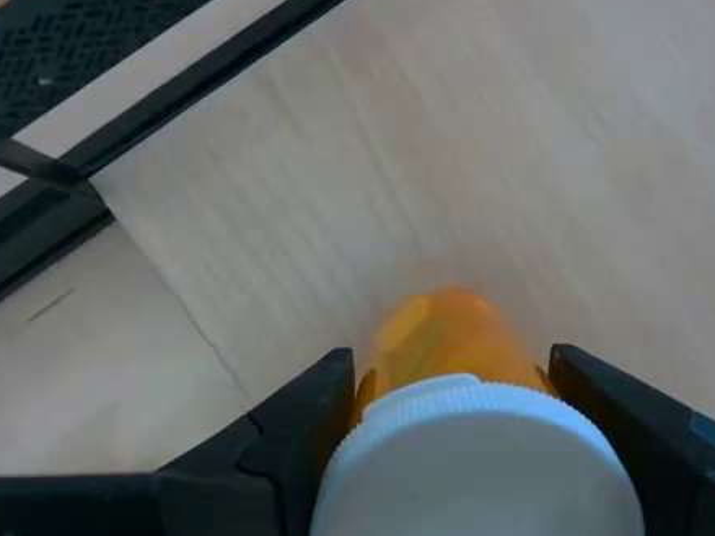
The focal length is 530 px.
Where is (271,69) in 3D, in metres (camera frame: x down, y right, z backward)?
(-0.056, -0.024, -0.153)

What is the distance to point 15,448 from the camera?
0.626ft

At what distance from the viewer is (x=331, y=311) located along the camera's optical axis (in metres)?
0.146

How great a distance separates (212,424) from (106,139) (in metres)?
0.100

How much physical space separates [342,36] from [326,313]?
0.079 m

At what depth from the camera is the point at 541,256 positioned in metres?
0.144

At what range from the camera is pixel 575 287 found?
5.62 inches

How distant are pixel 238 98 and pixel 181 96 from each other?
0.025m

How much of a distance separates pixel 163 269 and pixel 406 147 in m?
0.075

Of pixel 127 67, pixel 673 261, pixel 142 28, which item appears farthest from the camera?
pixel 142 28

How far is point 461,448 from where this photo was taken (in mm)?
62

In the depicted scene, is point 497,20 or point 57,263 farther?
point 57,263

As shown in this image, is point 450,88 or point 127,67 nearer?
point 450,88

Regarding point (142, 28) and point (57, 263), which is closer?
point (57, 263)

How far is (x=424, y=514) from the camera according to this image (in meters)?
0.063

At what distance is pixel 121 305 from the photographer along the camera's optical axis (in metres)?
0.192

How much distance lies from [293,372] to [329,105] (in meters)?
0.075

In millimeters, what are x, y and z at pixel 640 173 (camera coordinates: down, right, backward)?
(-27, 81, -144)

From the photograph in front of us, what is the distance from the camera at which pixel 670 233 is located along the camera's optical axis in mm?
142

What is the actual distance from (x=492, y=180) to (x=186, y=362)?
122 mm

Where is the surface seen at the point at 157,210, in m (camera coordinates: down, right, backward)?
(-0.016, -0.055, -0.150)

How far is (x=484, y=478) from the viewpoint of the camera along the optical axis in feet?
0.204

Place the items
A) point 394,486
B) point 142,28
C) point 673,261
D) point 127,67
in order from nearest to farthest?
point 394,486 < point 673,261 < point 127,67 < point 142,28
